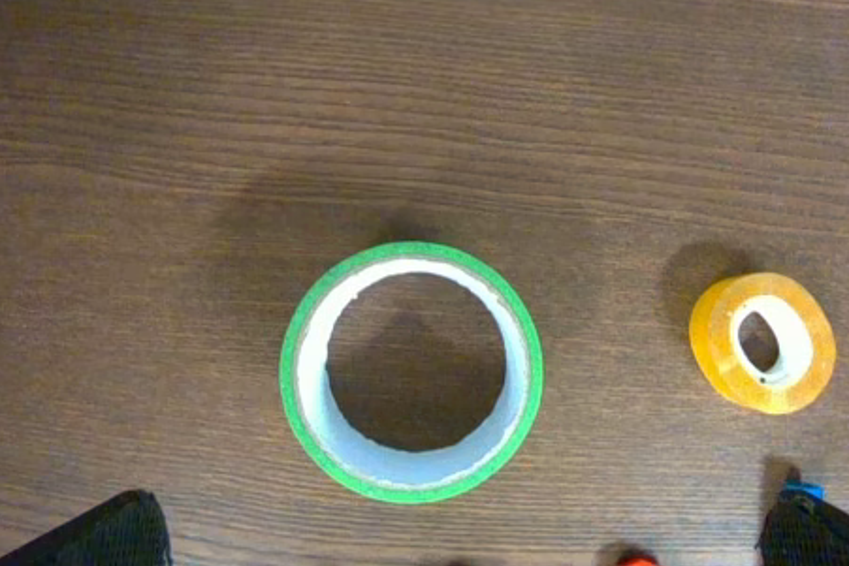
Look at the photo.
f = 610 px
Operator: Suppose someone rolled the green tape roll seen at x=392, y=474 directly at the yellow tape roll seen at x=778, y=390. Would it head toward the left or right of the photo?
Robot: right
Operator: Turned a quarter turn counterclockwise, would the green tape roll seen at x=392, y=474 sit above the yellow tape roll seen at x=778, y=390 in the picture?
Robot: no
